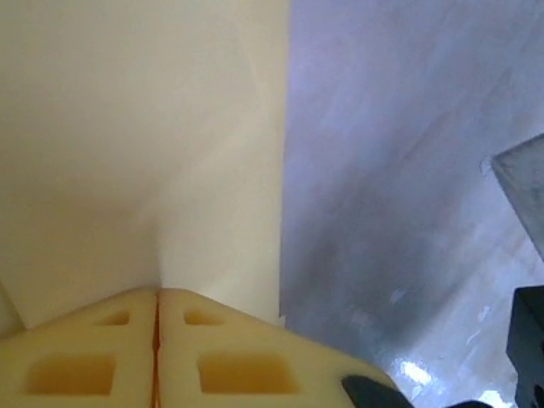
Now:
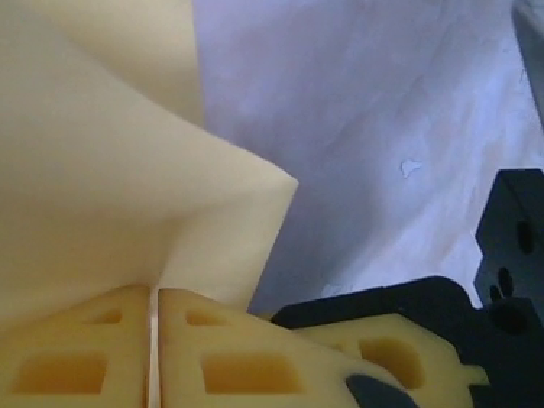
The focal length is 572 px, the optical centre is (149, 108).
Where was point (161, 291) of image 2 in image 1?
on the gripper
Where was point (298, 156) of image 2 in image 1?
[377, 166]
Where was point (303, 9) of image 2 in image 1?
[391, 11]
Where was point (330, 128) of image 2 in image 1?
[411, 133]
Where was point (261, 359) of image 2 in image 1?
on the gripper
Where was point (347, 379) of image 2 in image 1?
on the gripper
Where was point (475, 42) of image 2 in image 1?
out of view
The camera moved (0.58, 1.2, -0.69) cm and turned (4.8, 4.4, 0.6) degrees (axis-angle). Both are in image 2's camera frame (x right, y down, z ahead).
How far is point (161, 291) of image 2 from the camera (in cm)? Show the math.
Same point in image 1: it moves with the camera, so can't triangulate
Depth by eye: about 8.8 cm
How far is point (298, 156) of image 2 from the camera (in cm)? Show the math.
Same point in image 1: (377, 166)
Lens distortion: small
Without the rotation = (377, 166) rotated by (-4.8, -4.4, -0.6) degrees = (331, 211)
Shift in y = 211 - 156 = 55 px
Pixels from centre = 211 - 108 = 103 px
Depth = (focal length * move down - pixels from centre * move ahead) / shift = (572 * 1.2 - 103 * (-0.69)) / 55 = (686.4 - (-71.07)) / 55 = 757.47 / 55 = 13.8 cm
